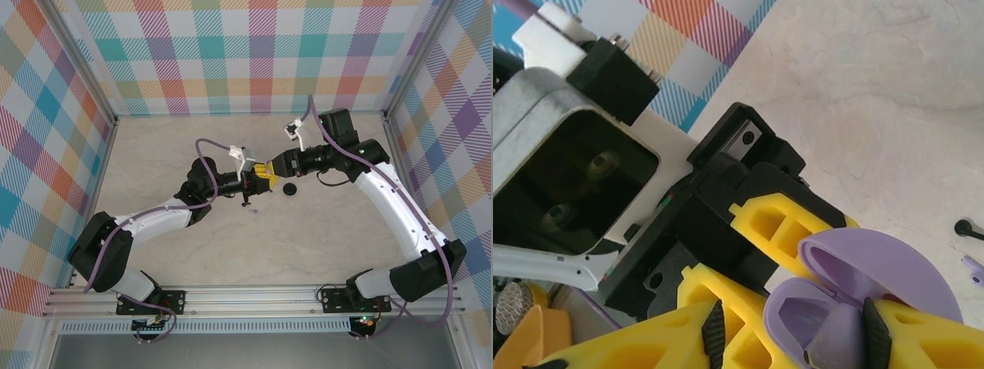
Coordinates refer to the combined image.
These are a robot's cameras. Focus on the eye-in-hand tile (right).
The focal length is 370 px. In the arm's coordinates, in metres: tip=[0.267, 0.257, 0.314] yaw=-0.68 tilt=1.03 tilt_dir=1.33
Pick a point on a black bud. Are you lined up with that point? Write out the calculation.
Black bud: at (971, 229)
Where the gripper would land, going straight down: (807, 321)
Gap right in the picture ≈ 0.004 m
Gap up in the picture ≈ 0.097 m
Picture right, in the arm's axes = (cos(yaw), sin(yaw)) = (cos(-0.68), sin(-0.68)) = (0.778, -0.629)
Picture up, in the arm's axes = (-sin(yaw), cos(yaw)) = (0.629, 0.778)
Move = gap right × picture right + gap up × picture up = 0.004 × (0.778, -0.629) + 0.097 × (0.629, 0.778) = (0.064, 0.073) m
Target = tip + move = (0.267, 0.257) + (0.064, 0.073) = (0.331, 0.330) m
Length of the move = √(0.064² + 0.073²) = 0.097 m
Lined up (within 0.02 m)? 0.097 ≥ 0.02, so no
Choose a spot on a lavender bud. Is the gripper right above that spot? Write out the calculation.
Lavender bud: at (975, 271)
Where the gripper would land, going straight down: (807, 321)
Gap right in the picture ≈ 0.000 m
Gap up in the picture ≈ 0.058 m
Picture right, in the arm's axes = (cos(yaw), sin(yaw)) = (cos(-0.68), sin(-0.68)) = (0.778, -0.629)
Picture up, in the arm's axes = (-sin(yaw), cos(yaw)) = (0.629, 0.778)
Move = gap right × picture right + gap up × picture up = 0.000 × (0.778, -0.629) + 0.058 × (0.629, 0.778) = (0.036, 0.045) m
Target = tip + move = (0.267, 0.257) + (0.036, 0.045) = (0.303, 0.302) m
Length of the move = √(0.036² + 0.045²) = 0.058 m
Lined up (within 0.02 m)? 0.058 ≥ 0.02, so no
